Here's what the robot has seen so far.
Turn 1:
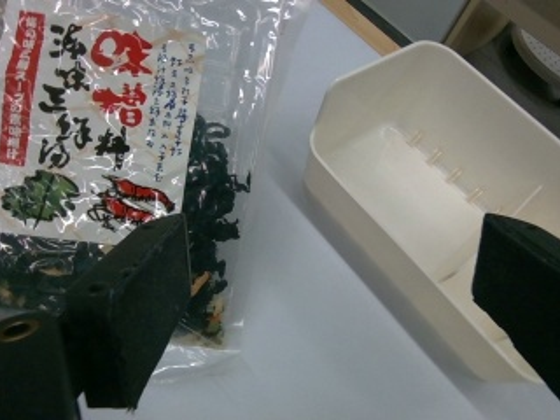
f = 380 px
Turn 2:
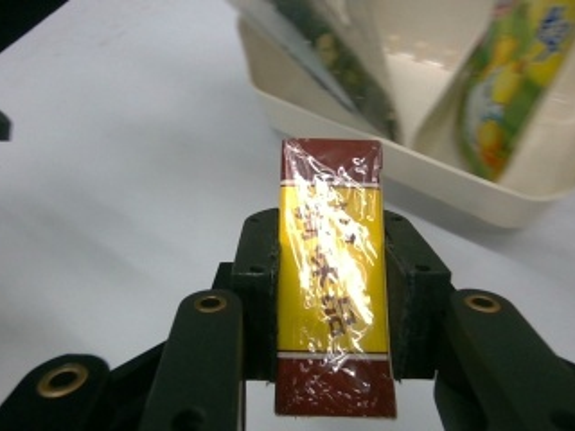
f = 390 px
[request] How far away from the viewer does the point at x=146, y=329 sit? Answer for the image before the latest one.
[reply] Looks like 7.4 cm.
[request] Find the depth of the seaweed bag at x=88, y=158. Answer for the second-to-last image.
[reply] It's 20.5 cm away.
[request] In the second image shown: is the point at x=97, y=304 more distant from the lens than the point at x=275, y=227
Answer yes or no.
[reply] Yes
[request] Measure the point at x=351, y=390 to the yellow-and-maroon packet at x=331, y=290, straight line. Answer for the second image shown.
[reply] Best guess: 2.1 cm.
